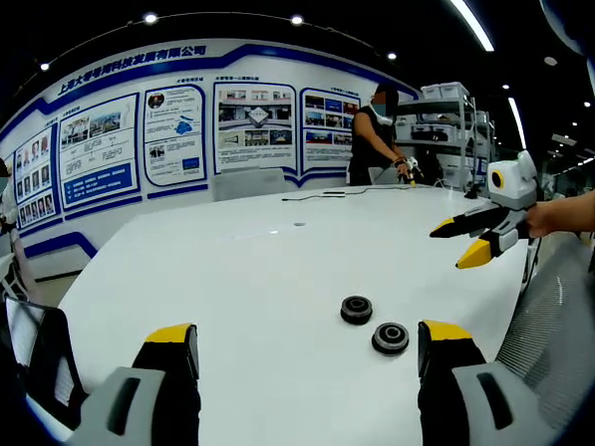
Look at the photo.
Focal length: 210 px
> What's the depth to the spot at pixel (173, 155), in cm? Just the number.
178
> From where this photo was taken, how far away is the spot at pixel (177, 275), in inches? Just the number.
15
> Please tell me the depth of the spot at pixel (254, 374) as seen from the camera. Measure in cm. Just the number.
18
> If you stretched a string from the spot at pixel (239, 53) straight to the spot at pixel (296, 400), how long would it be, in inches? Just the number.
104
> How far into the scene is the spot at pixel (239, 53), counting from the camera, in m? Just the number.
1.70
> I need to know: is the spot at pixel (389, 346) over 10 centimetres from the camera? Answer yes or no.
Yes.
